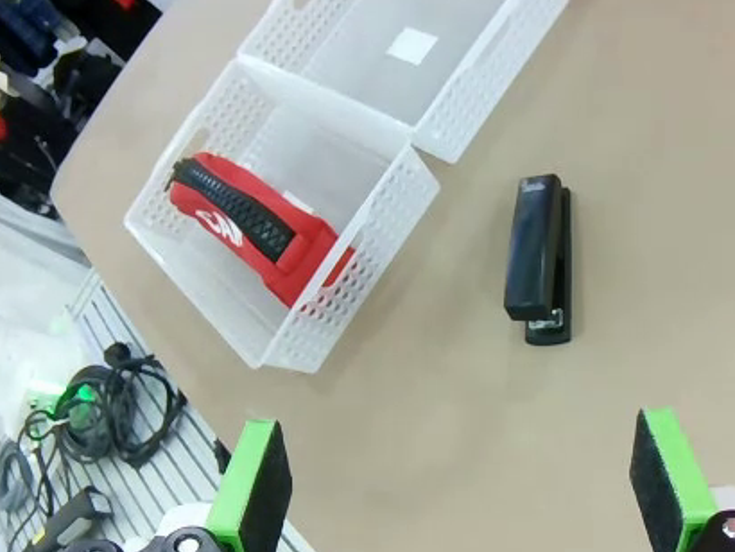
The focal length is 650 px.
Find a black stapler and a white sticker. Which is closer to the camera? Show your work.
Black stapler: pixel (540, 269), depth ≈ 41.7 cm
White sticker: pixel (411, 45), depth ≈ 63.3 cm
Comparison: 41.7 < 63.3
Closer: black stapler
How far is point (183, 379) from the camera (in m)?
0.604
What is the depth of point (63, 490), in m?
0.809
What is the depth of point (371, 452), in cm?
48.0
